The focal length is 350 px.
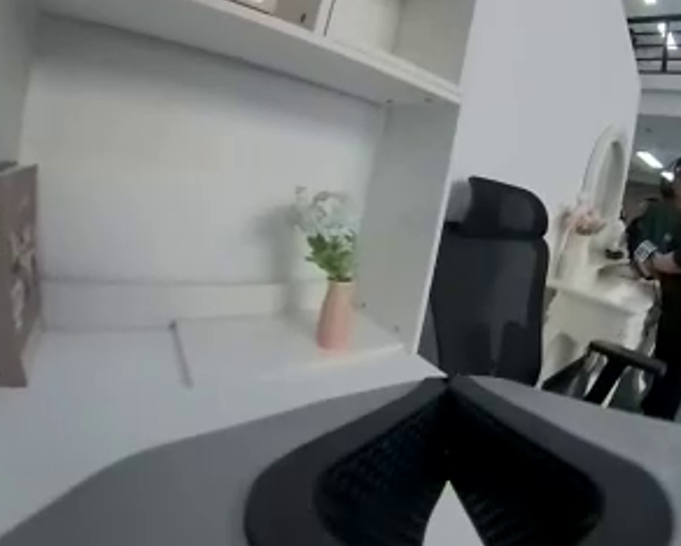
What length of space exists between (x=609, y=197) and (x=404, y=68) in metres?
2.003

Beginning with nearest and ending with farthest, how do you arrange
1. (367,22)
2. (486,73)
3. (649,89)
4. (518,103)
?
(367,22), (486,73), (518,103), (649,89)

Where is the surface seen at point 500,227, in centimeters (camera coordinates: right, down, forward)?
(46.9, -12.8, 96.6)

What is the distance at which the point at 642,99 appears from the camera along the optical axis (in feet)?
8.512

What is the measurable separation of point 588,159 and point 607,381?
3.714 feet

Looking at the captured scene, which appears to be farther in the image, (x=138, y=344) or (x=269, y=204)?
(x=269, y=204)

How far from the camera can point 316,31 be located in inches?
16.34

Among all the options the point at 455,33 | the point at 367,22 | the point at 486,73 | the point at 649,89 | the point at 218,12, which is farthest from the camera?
the point at 649,89

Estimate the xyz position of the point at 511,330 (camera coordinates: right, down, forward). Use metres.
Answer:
(0.528, 0.199, 1.033)

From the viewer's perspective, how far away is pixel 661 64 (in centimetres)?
244.2

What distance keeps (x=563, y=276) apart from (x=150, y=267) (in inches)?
62.78

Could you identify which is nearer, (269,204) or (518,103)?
(269,204)

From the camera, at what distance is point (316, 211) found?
57.2 centimetres

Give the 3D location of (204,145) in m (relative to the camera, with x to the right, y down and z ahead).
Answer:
(-0.259, -0.222, 0.636)

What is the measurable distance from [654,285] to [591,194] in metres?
0.676

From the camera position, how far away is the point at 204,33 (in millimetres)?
468

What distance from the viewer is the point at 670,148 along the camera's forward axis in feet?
10.274

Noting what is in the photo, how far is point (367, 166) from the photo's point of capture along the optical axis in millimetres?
808

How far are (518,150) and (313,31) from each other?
3.028 ft

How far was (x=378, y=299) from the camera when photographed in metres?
0.809

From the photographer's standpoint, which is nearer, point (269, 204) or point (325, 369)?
point (325, 369)

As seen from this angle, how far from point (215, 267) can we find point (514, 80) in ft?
3.357

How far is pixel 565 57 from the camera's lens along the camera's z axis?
1042 millimetres
